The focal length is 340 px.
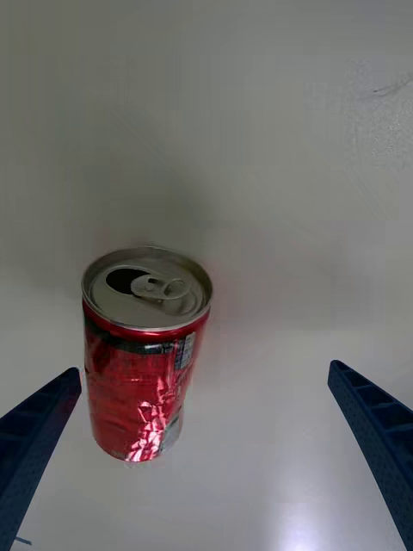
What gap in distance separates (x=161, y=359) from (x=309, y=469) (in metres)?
0.171

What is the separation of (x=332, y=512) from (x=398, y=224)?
242 millimetres

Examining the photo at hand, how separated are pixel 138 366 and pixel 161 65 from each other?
110mm

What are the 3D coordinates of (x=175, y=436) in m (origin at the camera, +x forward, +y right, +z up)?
(0.175, -0.015, -0.083)

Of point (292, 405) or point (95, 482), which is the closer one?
point (292, 405)

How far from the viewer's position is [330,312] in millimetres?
158

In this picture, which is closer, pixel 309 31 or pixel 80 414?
pixel 309 31

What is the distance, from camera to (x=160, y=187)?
0.468 feet

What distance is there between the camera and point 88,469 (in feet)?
1.041

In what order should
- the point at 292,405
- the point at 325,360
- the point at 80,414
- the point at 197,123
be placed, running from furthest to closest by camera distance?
the point at 80,414
the point at 292,405
the point at 325,360
the point at 197,123

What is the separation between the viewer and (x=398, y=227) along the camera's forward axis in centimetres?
12.9

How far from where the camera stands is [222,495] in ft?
0.933

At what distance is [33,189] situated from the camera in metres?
0.158

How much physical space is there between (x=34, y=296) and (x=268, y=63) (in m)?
0.172

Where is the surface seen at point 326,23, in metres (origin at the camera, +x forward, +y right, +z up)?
(0.101, 0.037, 0.076)

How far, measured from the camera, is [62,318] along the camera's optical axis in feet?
0.669

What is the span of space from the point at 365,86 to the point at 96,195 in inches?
4.42

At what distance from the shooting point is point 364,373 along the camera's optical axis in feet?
0.569

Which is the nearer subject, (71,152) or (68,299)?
(71,152)

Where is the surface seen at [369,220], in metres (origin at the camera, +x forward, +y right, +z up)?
(0.130, 0.064, 0.022)

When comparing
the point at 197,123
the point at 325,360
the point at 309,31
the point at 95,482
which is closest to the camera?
the point at 309,31

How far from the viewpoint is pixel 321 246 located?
0.462ft

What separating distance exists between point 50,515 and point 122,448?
35.4 cm
